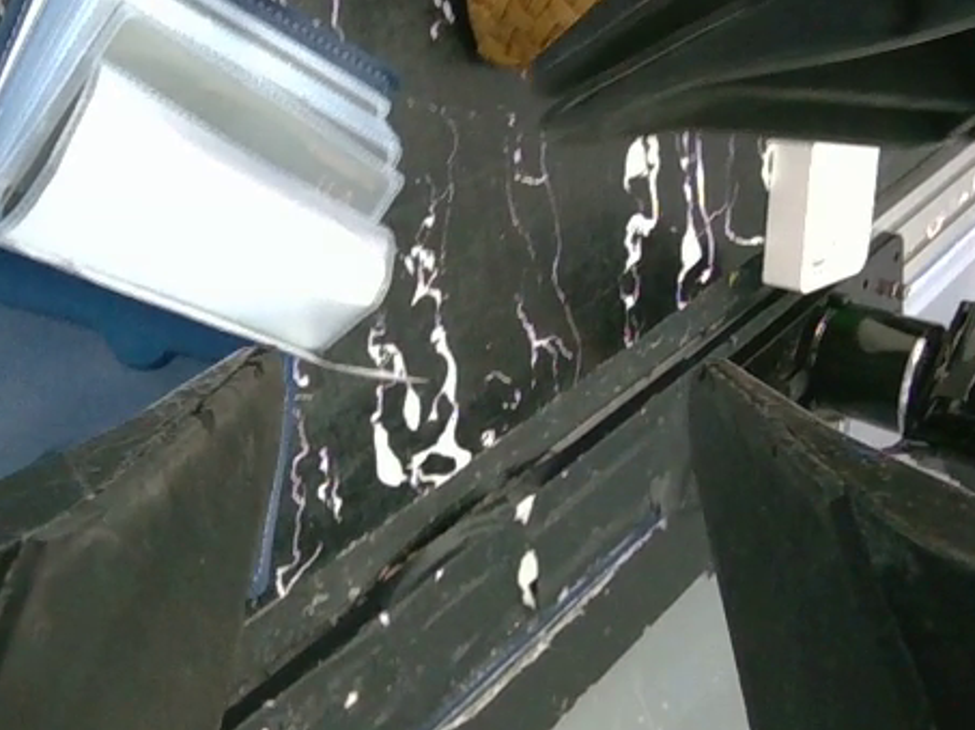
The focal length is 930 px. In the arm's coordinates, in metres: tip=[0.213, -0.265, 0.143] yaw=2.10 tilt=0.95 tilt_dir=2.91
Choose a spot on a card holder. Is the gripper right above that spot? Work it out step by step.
Card holder: pixel (164, 199)
Going straight down, the gripper lands at: (181, 260)
Error right in the image ≈ -0.005 m
Error up in the image ≈ 0.016 m
Image right, in the arm's axes = (cos(yaw), sin(yaw)) = (cos(2.10), sin(2.10)) = (-0.505, 0.863)
Image up, in the arm's axes = (-sin(yaw), cos(yaw)) = (-0.863, -0.505)
Move = error right × image right + error up × image up = -0.005 × (-0.505, 0.863) + 0.016 × (-0.863, -0.505) = (-0.011, -0.012) m
New position = tip + move = (0.213, -0.265) + (-0.011, -0.012) = (0.202, -0.277) m
Length of the move = √((-0.011)² + (-0.012)²) = 0.016 m
Lined up (within 0.02 m)? 0.016 < 0.02, so yes
